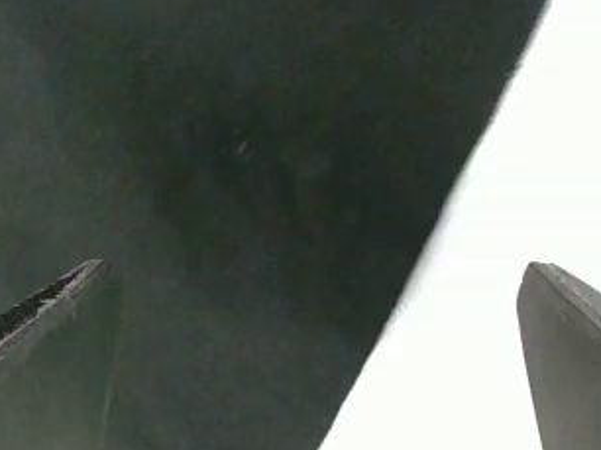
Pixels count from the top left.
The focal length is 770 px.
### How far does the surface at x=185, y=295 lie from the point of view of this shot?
177 millimetres.

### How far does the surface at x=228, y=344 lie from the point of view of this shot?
177 millimetres.

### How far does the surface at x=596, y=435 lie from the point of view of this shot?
105 millimetres.

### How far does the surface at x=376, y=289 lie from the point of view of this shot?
160 millimetres.

